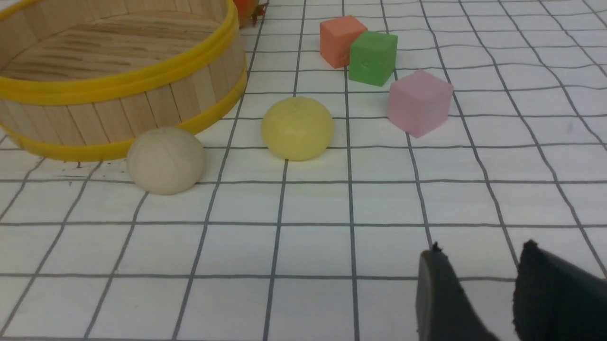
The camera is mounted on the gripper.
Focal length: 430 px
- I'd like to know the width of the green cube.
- 4.2 cm
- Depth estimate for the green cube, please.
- 38.9 cm
